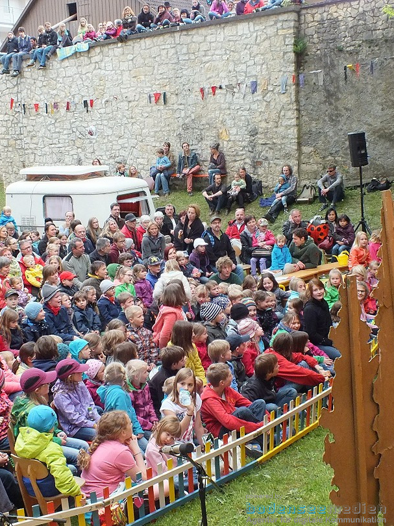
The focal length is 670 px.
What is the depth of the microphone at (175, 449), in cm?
366.6
